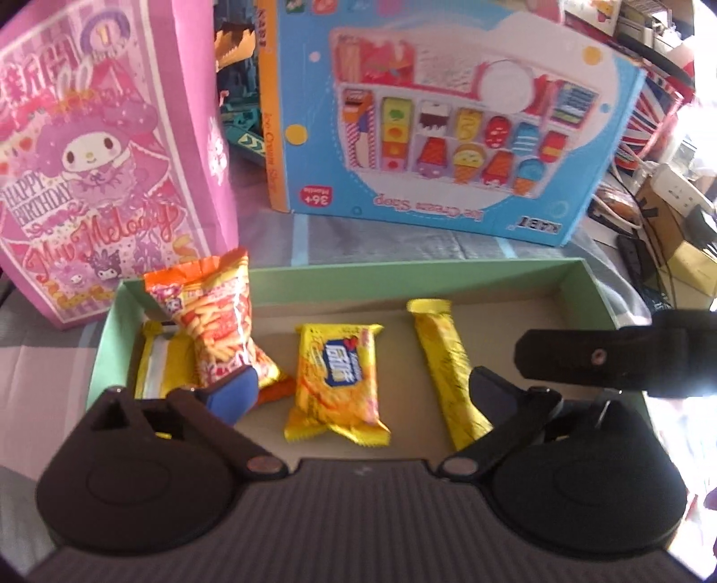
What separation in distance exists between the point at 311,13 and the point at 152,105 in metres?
0.135

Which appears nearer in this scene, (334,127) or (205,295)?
(205,295)

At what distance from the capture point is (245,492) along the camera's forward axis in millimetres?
51

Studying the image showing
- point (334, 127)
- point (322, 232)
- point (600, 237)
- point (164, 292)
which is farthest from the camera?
point (600, 237)

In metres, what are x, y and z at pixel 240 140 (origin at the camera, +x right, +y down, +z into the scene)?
(-0.136, -0.166, 0.332)

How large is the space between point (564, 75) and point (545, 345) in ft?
0.764

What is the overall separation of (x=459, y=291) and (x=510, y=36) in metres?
0.211

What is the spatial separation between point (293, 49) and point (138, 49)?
12.9 centimetres

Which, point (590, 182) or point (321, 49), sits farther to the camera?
point (590, 182)

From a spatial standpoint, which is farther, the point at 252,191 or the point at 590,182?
the point at 252,191

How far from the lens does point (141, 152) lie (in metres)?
0.161

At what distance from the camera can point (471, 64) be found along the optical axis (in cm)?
20.4

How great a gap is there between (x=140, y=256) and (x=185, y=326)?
89 mm

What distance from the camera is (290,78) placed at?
22.8 cm

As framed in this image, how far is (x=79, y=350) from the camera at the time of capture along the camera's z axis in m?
0.219

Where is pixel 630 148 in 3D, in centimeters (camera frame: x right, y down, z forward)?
(50.9, -26.3, 43.4)

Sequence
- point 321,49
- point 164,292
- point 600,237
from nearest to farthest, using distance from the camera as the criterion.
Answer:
point 164,292, point 321,49, point 600,237

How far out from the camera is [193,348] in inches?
8.39

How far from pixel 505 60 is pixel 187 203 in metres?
0.259

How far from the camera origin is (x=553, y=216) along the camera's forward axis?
306mm

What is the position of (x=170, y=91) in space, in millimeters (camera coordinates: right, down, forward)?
(-107, -110, 140)

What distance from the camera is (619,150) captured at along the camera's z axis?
1.501 ft

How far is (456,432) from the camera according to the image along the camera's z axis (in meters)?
0.194
